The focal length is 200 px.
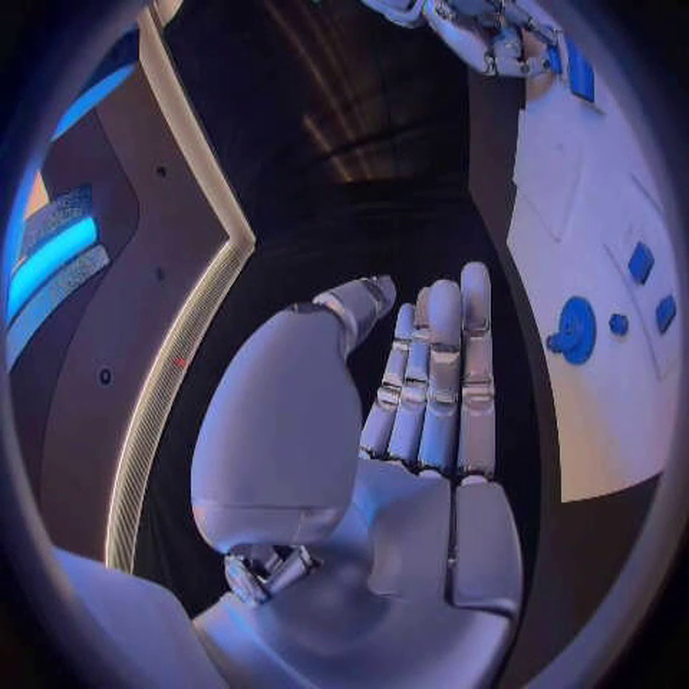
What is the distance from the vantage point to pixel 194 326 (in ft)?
3.962

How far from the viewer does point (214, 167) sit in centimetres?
123.5

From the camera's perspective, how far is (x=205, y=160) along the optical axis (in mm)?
1144

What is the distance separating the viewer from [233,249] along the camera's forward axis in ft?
4.658

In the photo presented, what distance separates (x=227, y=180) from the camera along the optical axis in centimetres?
134.7

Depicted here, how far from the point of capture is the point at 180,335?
1136 millimetres

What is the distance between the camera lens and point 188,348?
1175mm

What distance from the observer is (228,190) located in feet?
4.548

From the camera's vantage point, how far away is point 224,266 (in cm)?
136.9
